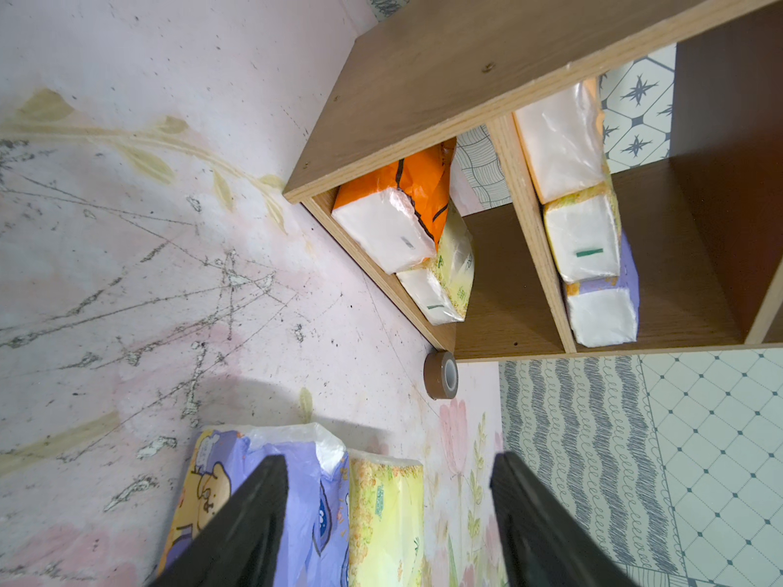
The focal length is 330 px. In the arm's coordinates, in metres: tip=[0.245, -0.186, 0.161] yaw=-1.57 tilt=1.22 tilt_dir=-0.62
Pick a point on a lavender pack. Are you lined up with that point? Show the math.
Lavender pack: pixel (304, 499)
Where the gripper would land if lowered straight down: (151, 456)
Gap right in the picture ≈ 0.062 m
Gap up in the picture ≈ -0.022 m
Picture right, in the arm's axes = (cos(yaw), sin(yaw)) = (cos(-1.57), sin(-1.57)) = (0.001, -1.000)
Picture up, in the arm's axes = (-sin(yaw), cos(yaw)) = (1.000, 0.001)
Move = gap right · picture right + gap up · picture up = 0.062 · (0.001, -1.000) + (-0.022) · (1.000, 0.001) = (-0.022, -0.062) m
Target = tip + move = (0.245, -0.186) + (-0.022, -0.062) = (0.223, -0.248) m
Length of the move = √((-0.022)² + (-0.062)²) = 0.066 m
Lined up (within 0.02 m)? 0.066 ≥ 0.02, so no
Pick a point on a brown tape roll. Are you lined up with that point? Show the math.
Brown tape roll: pixel (440, 375)
Where the gripper would land if lowered straight down: (151, 456)
Gap right in the picture ≈ 0.298 m
Gap up in the picture ≈ 0.073 m
Picture right, in the arm's axes = (cos(yaw), sin(yaw)) = (cos(-1.57), sin(-1.57)) = (0.001, -1.000)
Picture up, in the arm's axes = (-sin(yaw), cos(yaw)) = (1.000, 0.001)
Move = gap right · picture right + gap up · picture up = 0.298 · (0.001, -1.000) + 0.073 · (1.000, 0.001) = (0.073, -0.298) m
Target = tip + move = (0.245, -0.186) + (0.073, -0.298) = (0.318, -0.484) m
Length of the move = √(0.073² + (-0.298)²) = 0.307 m
Lined up (within 0.02 m)? 0.307 ≥ 0.02, so no
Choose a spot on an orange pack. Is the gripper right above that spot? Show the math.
Orange pack: pixel (395, 213)
Where the gripper would land if lowered straight down: (151, 456)
Gap right in the picture ≈ 0.098 m
Gap up in the picture ≈ 0.163 m
Picture right, in the arm's axes = (cos(yaw), sin(yaw)) = (cos(-1.57), sin(-1.57)) = (0.001, -1.000)
Picture up, in the arm's axes = (-sin(yaw), cos(yaw)) = (1.000, 0.001)
Move = gap right · picture right + gap up · picture up = 0.098 · (0.001, -1.000) + 0.163 · (1.000, 0.001) = (0.163, -0.098) m
Target = tip + move = (0.245, -0.186) + (0.163, -0.098) = (0.408, -0.284) m
Length of the move = √(0.163² + (-0.098)²) = 0.190 m
Lined up (within 0.02 m)? 0.190 ≥ 0.02, so no
